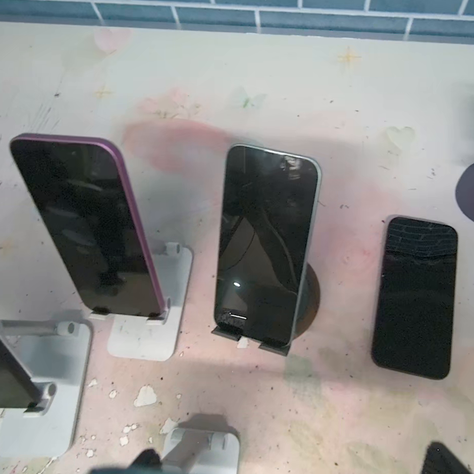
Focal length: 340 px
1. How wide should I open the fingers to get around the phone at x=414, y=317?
Approximately 2.9 inches
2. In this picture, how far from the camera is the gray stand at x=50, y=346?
Approximately 13.4 inches
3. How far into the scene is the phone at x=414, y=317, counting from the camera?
Approximately 13.2 inches
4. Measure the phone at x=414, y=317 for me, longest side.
Approximately 5.8 inches
